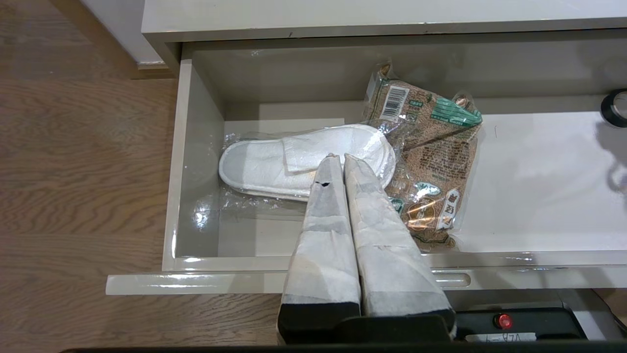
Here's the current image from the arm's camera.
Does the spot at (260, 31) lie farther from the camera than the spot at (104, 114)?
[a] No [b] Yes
a
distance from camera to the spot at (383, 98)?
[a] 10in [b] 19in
b
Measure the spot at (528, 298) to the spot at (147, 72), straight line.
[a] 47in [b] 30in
a
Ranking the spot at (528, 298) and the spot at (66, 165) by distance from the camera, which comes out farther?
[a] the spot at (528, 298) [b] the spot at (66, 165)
b
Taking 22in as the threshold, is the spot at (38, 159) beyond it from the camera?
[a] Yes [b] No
a
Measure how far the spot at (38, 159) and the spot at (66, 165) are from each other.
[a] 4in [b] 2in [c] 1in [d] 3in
a
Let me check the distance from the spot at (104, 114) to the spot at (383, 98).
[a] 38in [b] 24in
a
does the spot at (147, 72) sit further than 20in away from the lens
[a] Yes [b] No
a
